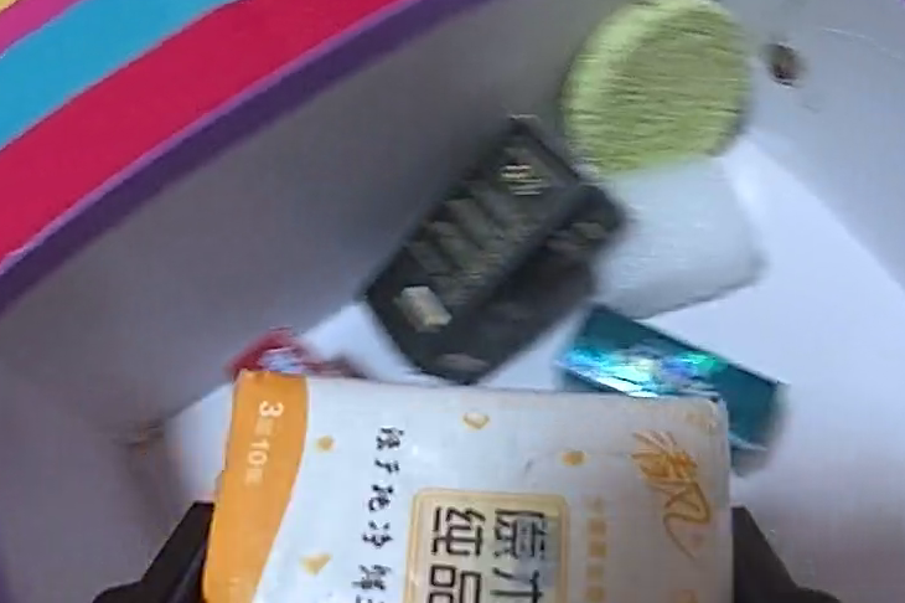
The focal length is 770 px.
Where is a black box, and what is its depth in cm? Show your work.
Location: (492, 252)
Edge pixels: (408, 366), (583, 174)
Apparent size = √((583 - 408)² + (366 - 174)²) = 260 px
True size ≈ 8.1 cm
Depth = focal length · true size / apparent size = 770 · 8.1 / 260 = 24.0 cm
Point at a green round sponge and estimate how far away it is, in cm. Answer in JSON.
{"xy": [660, 78], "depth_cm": 25.8}
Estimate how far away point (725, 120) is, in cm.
29.1
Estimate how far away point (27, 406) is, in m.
0.215
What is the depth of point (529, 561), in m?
0.092
